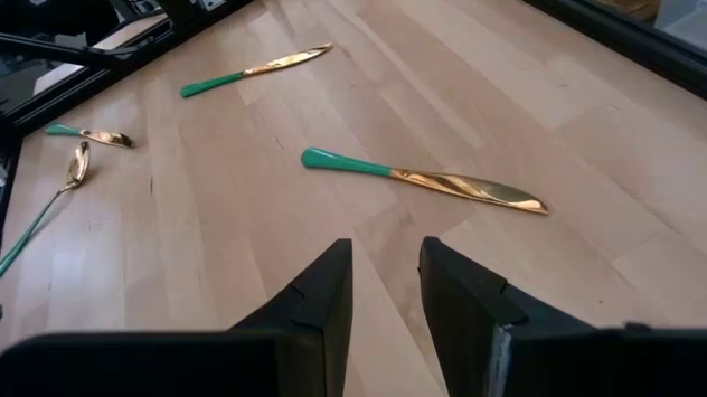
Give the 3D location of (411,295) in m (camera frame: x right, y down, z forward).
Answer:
(0.043, 0.073, 0.272)

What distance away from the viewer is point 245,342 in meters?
0.04

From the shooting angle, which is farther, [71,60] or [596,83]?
[71,60]

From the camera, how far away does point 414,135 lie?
0.35 m

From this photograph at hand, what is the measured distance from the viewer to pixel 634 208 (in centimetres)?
25.5

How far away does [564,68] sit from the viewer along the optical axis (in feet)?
1.10

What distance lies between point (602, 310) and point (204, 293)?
0.31m

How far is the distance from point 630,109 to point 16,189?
0.77 metres

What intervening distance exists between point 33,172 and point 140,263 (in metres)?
0.33

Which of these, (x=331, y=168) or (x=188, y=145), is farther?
(x=188, y=145)

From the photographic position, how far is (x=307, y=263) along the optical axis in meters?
0.31

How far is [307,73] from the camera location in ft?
1.49

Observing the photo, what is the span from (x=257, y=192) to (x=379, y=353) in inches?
8.00

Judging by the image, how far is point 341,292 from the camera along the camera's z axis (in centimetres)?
7.8

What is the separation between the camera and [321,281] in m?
0.08

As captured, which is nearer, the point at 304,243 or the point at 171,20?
the point at 304,243

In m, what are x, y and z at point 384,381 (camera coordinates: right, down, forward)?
(0.021, 0.125, 0.247)

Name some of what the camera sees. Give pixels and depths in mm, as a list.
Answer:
- knife (425,178): 319 mm
